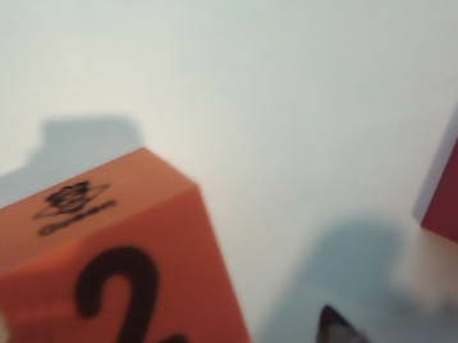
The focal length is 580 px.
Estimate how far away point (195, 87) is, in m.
0.187
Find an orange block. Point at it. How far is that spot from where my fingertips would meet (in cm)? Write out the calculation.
Where the fingertips would meet: pixel (87, 326), depth: about 9.5 cm
Orange block: pixel (109, 280), depth: about 13.1 cm
Ahead = object depth - fingertip depth = 13.1 - 9.5 = 3.6 cm
Right of the fingertips: about 0.1 cm
Down from the fingertips: about 0.4 cm
Distance = sqrt(ahead^2 + right^2 + down^2) = sqrt(3.6^2 + 0.1^2 + 0.4^2) = 3.6 cm
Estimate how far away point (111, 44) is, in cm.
17.9
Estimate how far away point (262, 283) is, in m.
0.198
